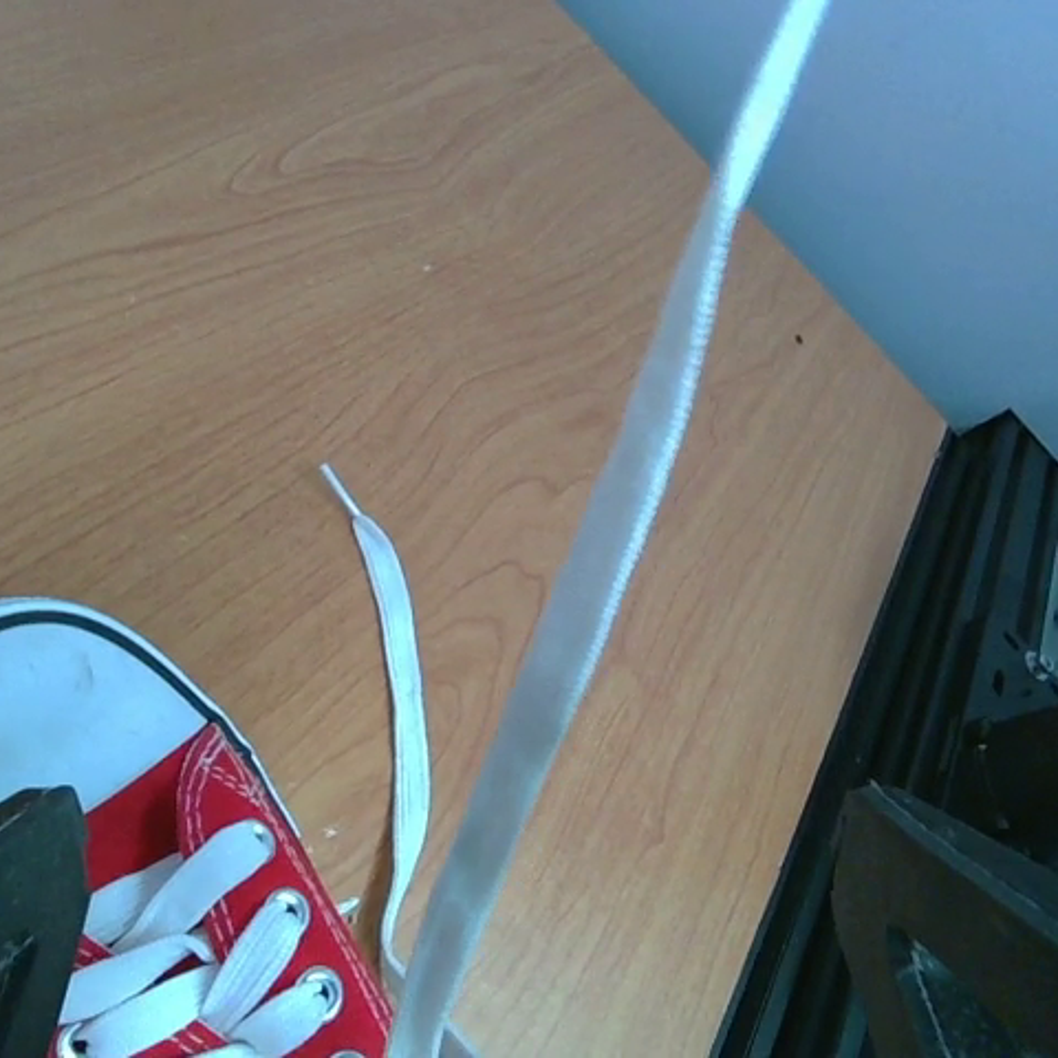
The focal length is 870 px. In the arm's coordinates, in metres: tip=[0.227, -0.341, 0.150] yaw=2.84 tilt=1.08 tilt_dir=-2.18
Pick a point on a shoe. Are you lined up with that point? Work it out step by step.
Shoe: at (14, 695)
Spot straight below the gripper: (223, 937)
Error right in the image ≈ -0.047 m
Error up in the image ≈ 0.041 m
Image right, in the arm's axes = (cos(yaw), sin(yaw)) = (cos(2.84), sin(2.84)) = (-0.955, 0.297)
Image up, in the arm's axes = (-sin(yaw), cos(yaw)) = (-0.297, -0.955)
Move = error right × image right + error up × image up = -0.047 × (-0.955, 0.297) + 0.041 × (-0.297, -0.955) = (0.033, -0.053) m
Goal = tip + move = (0.227, -0.341) + (0.033, -0.053) = (0.260, -0.394) m
Length of the move = √(0.033² + (-0.053)²) = 0.062 m
Lined up (within 0.02 m)? 0.062 ≥ 0.02, so no
